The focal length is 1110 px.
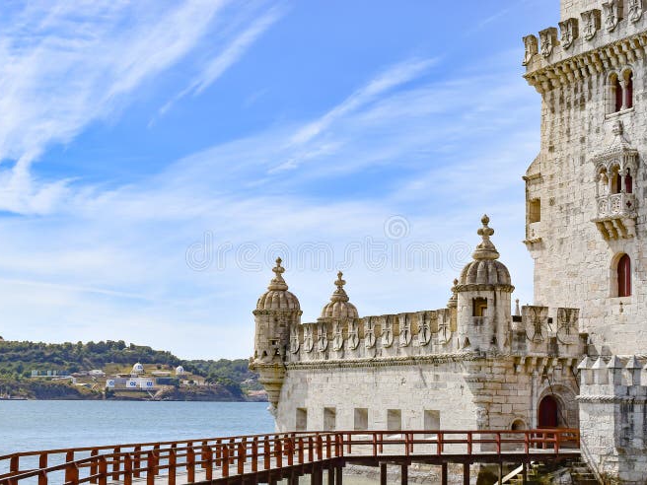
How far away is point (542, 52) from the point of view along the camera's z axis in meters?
38.2

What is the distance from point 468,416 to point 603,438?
5.75m

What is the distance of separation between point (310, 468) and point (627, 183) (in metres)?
13.6

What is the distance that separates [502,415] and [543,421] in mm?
1962

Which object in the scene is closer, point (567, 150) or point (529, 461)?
point (529, 461)

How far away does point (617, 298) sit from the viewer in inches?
1362

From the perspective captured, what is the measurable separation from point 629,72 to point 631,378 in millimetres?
10989

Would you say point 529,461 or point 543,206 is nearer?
point 529,461

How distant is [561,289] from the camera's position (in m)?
36.9

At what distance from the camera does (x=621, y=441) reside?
2879 centimetres

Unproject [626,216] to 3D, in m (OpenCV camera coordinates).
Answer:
(9.35, -0.81, 34.09)

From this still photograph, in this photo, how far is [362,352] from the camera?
4027 centimetres

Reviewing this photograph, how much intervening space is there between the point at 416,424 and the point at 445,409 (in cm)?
180

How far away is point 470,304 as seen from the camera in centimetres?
3383

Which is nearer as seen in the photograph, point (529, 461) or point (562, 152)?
point (529, 461)

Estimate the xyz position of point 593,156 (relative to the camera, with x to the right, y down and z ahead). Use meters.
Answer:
(8.79, -2.81, 36.03)

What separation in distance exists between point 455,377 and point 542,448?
12.2 ft

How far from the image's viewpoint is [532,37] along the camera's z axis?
128 feet

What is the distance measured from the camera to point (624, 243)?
3453 cm

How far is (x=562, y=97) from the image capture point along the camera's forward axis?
37.8 metres

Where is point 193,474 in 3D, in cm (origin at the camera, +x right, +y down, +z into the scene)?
(-291, 521, 2489)
